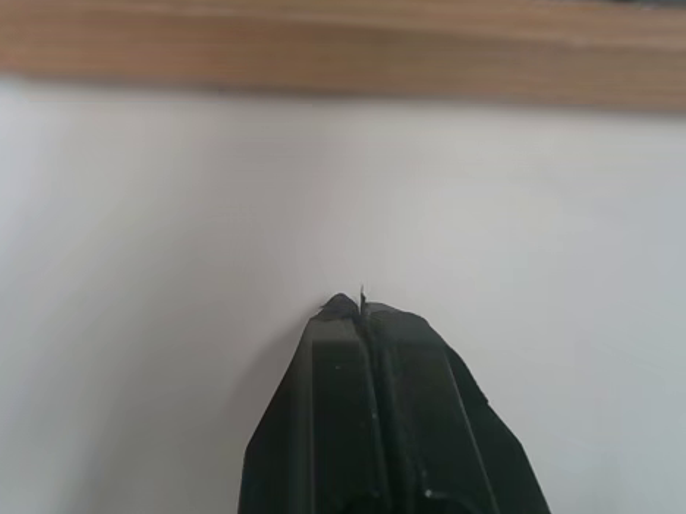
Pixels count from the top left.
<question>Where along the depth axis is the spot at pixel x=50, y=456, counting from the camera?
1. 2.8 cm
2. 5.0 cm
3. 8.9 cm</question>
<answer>3</answer>
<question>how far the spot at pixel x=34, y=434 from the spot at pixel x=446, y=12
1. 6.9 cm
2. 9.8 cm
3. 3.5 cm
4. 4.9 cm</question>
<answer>2</answer>
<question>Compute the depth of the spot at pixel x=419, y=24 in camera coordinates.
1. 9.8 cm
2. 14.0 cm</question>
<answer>1</answer>
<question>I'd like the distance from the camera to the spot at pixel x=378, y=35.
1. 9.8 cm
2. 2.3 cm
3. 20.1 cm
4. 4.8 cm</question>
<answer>1</answer>
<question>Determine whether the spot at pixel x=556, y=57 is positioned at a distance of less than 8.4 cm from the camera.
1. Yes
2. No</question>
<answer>2</answer>
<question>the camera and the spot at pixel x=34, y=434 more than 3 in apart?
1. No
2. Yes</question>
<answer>2</answer>
